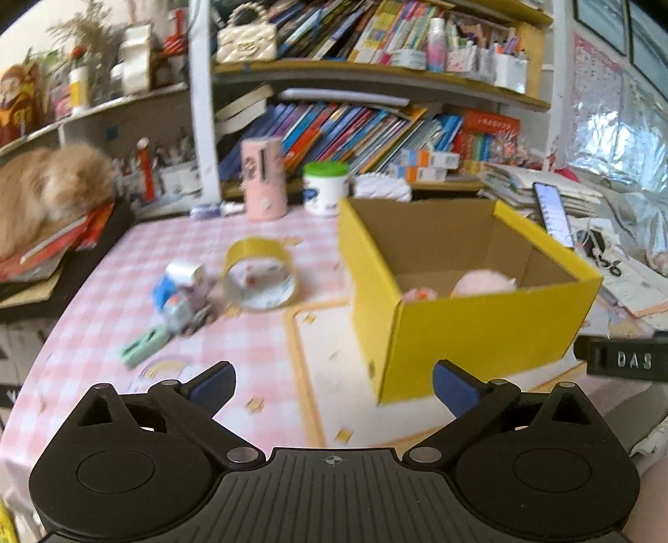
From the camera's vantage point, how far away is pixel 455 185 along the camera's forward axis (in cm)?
75.4

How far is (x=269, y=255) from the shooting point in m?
0.337

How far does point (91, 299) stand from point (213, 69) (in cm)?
50.0

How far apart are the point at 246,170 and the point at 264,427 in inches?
18.83

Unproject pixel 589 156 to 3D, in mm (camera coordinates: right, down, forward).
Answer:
(1267, -659, 1071)

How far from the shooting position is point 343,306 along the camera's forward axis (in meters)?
0.383

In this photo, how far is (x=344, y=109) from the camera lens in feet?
2.172

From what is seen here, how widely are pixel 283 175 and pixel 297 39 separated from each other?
32.8cm

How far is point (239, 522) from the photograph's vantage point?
0.132 ft

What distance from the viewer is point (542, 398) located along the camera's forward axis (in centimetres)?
8.0

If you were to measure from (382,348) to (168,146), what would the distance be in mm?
833

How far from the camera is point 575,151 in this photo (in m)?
1.043

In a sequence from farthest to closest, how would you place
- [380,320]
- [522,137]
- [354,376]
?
[522,137] > [354,376] > [380,320]

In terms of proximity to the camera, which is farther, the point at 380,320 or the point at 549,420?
the point at 380,320

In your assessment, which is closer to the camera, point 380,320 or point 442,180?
point 380,320

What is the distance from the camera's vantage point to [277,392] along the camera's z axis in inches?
10.84

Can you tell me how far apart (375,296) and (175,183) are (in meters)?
0.742

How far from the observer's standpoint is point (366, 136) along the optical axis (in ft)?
2.313

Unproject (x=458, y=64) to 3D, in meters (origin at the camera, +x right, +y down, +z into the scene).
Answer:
(0.298, -0.543, 0.574)

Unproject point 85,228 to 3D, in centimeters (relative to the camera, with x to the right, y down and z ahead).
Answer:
(-49.1, -11.8, 46.1)

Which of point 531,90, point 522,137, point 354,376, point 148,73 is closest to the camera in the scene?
point 354,376

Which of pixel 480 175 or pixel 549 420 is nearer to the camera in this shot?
pixel 549 420

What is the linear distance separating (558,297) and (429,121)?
66.0 centimetres
